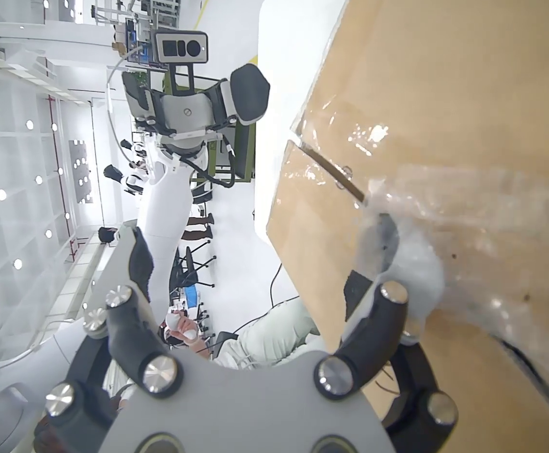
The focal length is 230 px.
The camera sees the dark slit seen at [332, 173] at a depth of 15.6 centimetres.
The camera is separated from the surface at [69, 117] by 500.5 centimetres.
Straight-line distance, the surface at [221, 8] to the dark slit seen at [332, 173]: 342.6 centimetres.
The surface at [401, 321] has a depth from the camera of 7.0 centimetres.
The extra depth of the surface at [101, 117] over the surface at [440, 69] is 507.3 centimetres.
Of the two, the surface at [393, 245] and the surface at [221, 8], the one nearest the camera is the surface at [393, 245].
